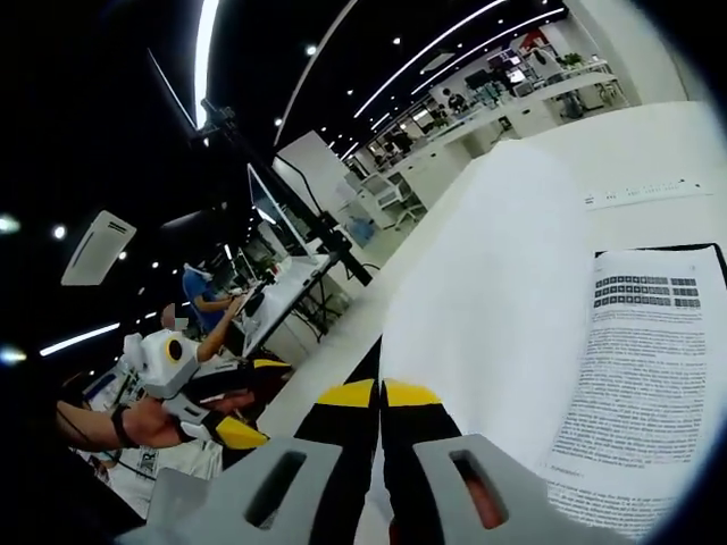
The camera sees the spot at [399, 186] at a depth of 2.94 m.
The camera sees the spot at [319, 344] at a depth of 0.51 m.
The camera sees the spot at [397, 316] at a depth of 0.40 m.
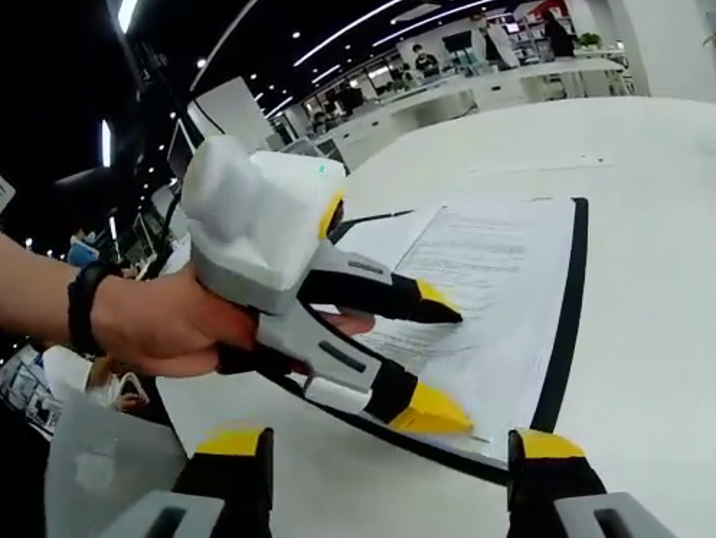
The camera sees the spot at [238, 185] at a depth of 0.11 m.
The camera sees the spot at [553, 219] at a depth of 0.27 m.
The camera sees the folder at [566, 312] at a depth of 0.19 m.
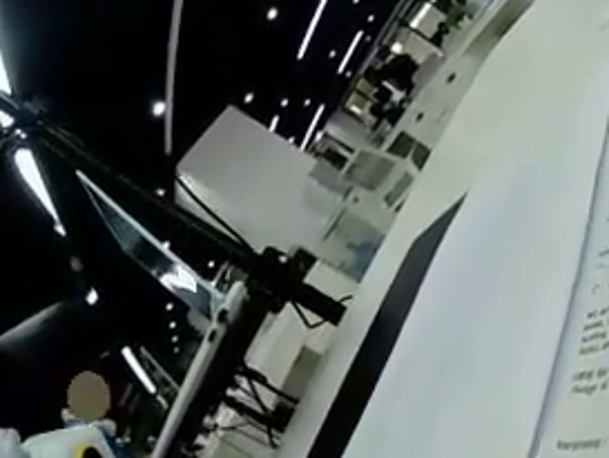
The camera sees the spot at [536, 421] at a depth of 0.11 m.
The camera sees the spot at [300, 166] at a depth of 4.80 m.
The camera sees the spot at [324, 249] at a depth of 4.41 m.
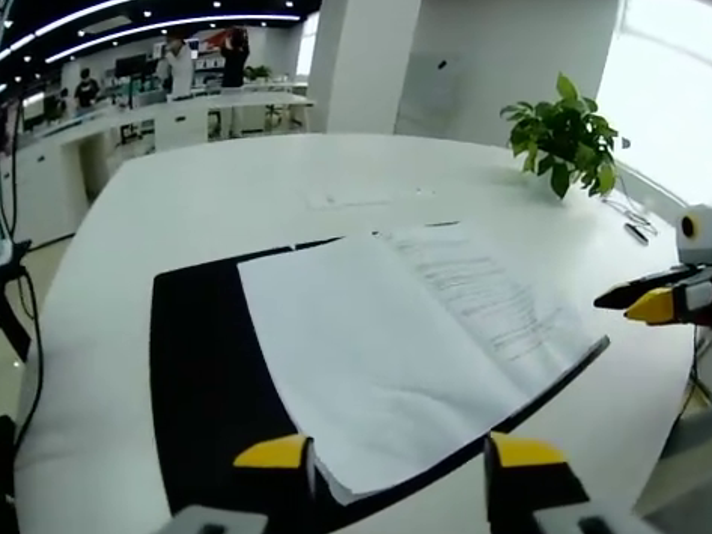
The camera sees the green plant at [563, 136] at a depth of 0.70 m.
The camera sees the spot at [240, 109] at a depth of 4.18 m.
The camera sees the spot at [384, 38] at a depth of 2.36 m.
